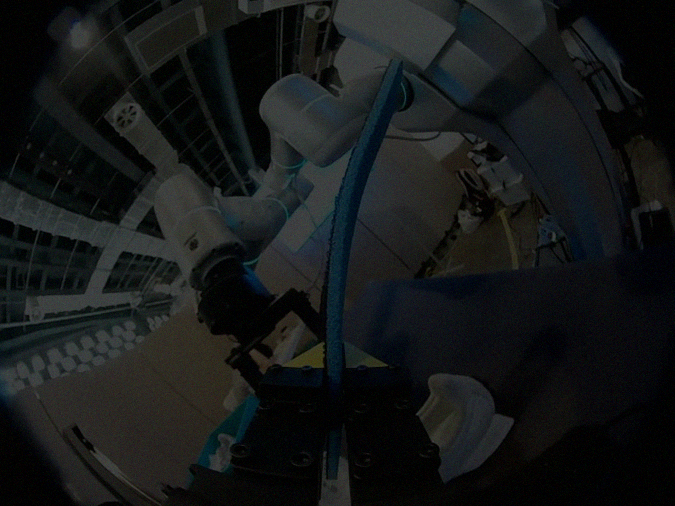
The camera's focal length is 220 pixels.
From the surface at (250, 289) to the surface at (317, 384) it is 16 cm.
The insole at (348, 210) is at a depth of 8 cm.
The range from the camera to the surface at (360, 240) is 220 cm.
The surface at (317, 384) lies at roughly 7 cm from the camera.
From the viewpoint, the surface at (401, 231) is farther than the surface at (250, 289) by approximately 210 cm.
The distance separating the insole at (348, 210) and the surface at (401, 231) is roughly 235 cm.
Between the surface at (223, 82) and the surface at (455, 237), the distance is 431 cm.
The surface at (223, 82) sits 254 cm from the camera.
